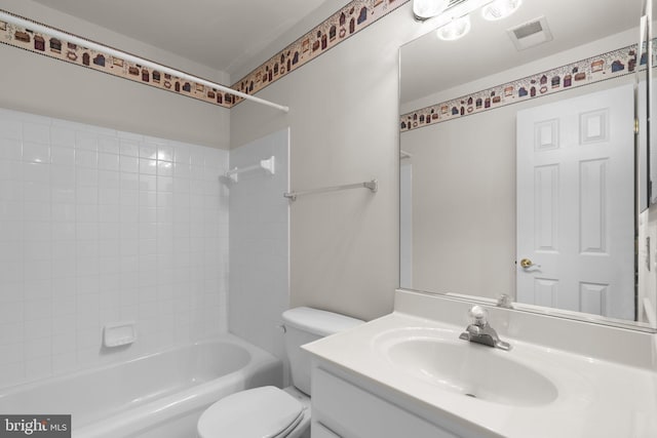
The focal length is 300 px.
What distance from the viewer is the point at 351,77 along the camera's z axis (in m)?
1.44

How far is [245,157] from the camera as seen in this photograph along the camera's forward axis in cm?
219

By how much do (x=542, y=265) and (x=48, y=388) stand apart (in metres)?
2.33

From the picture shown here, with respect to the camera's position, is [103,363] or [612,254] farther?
[103,363]

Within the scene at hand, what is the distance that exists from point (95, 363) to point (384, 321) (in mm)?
1776

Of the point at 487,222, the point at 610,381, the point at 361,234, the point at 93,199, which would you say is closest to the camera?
the point at 610,381

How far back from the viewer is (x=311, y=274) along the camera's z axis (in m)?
1.65

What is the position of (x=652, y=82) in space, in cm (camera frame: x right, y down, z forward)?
(77, -33, 72)

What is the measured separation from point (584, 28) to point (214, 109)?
7.21ft

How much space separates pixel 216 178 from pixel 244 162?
0.99 ft

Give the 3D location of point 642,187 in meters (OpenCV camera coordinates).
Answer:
(0.80, -0.08, 0.78)

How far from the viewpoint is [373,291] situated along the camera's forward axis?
1350 mm

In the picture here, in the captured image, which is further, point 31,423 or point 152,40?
point 152,40

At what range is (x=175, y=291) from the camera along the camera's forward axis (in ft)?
6.89

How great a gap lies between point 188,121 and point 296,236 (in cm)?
124

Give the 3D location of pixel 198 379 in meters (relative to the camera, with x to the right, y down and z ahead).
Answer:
(-0.88, 1.09, 2.07)

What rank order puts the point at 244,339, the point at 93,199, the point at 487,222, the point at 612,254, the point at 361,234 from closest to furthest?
the point at 612,254
the point at 487,222
the point at 361,234
the point at 93,199
the point at 244,339

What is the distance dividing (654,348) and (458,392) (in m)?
0.47

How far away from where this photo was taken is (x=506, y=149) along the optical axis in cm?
101

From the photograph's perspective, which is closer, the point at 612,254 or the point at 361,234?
the point at 612,254

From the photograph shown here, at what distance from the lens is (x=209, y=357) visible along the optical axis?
7.02 feet

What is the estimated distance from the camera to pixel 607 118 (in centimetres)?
82

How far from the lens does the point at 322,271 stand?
158 centimetres
